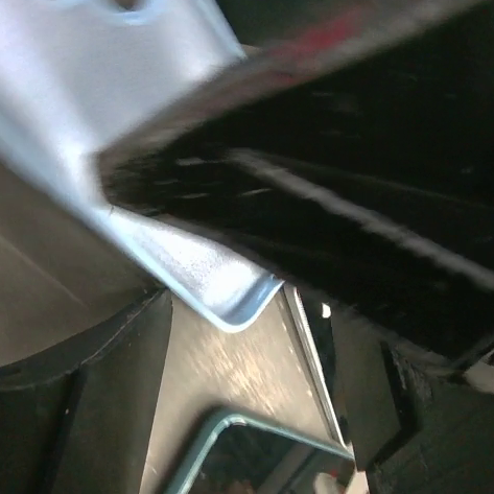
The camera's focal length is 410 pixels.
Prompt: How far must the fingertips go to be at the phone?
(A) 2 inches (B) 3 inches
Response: B

